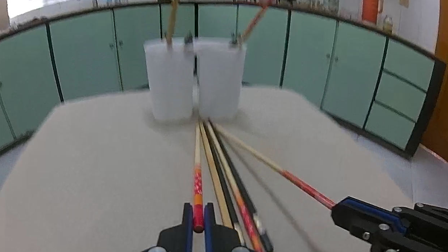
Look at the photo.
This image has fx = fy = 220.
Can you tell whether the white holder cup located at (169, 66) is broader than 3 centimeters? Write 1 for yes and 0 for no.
1
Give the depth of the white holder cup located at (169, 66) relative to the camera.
Depth: 296 millimeters.
